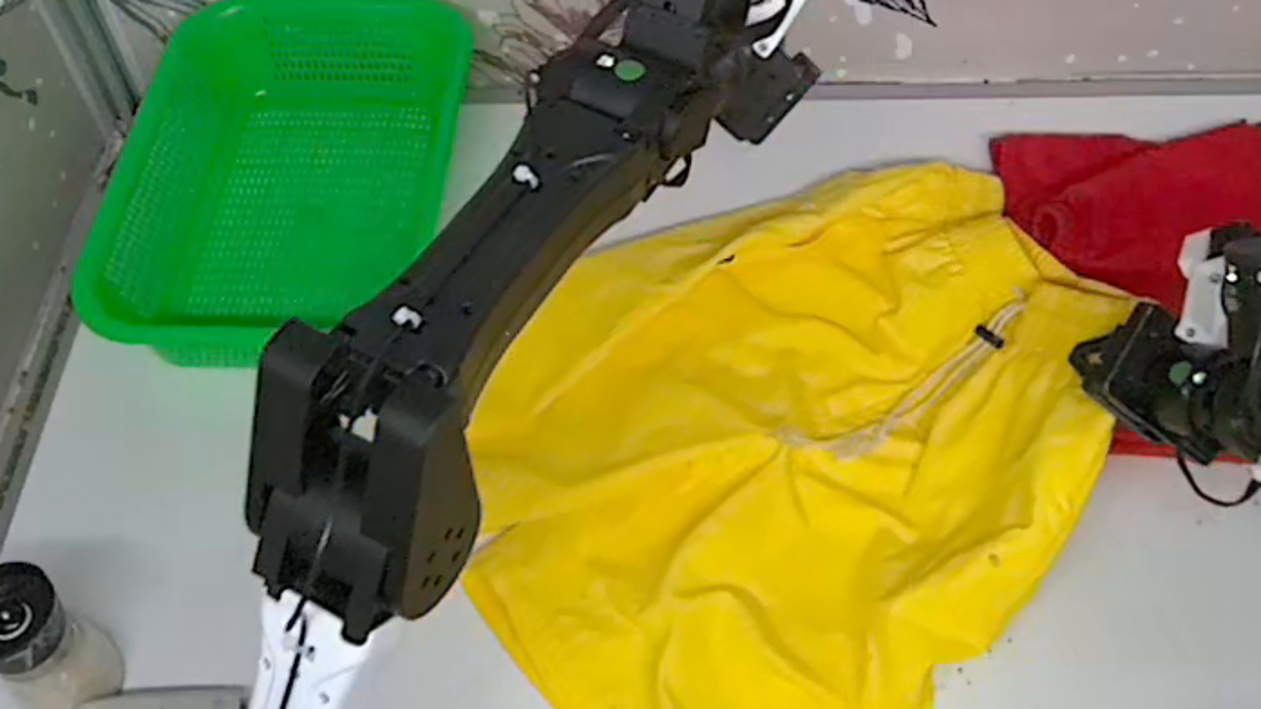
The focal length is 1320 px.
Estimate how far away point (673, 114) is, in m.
0.690
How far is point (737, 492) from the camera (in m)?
0.943
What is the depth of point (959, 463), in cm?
95.2
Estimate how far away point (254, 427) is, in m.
0.589
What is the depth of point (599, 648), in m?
0.897
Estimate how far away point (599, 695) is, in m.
0.872
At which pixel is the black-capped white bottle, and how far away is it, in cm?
(8, 615), 79.2 cm
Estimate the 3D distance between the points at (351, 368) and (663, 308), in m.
0.450
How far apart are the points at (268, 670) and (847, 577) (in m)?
0.442
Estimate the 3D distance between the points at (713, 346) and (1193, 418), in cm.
38.1
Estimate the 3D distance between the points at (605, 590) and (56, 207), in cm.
63.3
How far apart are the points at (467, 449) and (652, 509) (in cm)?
38.9
